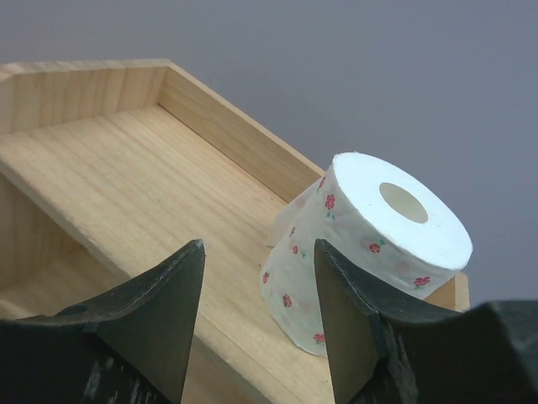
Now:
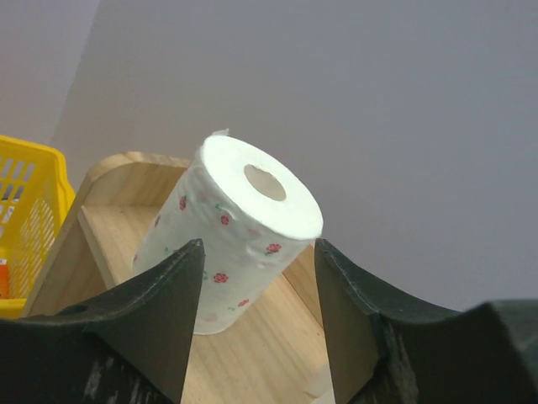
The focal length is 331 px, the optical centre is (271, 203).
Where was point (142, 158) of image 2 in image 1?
[22, 69]
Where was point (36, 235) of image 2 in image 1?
out of view
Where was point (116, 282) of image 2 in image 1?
[50, 201]
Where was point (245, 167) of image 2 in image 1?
moved
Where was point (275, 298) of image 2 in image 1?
[222, 177]
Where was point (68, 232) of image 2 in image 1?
out of view
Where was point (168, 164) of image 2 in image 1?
[58, 70]
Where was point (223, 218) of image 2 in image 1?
moved
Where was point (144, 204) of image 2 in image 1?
[53, 122]
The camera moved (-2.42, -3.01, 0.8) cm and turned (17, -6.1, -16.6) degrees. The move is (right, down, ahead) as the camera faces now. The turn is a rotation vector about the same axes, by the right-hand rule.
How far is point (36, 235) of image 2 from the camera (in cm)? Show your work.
Same point in image 1: out of view, so can't triangulate
Depth by eye ≈ 54.9 cm
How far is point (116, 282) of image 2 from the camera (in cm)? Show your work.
Same point in image 1: (50, 201)
Lens distortion: small
Without the rotation = (50, 201) rotated by (-17, 6.1, 16.6) degrees = (90, 241)
Shift in y = 241 − 282 = -41 px
Pixels from centre = 241 − 203 = 38 px
Depth = (focal length × move down − pixels from centre × move ahead) / shift = (331 × (-3.01) − 38 × 0.8) / (-41) = (-996.31 − 30.4) / (-41) = -1026.71 / (-41) = 25.0 cm
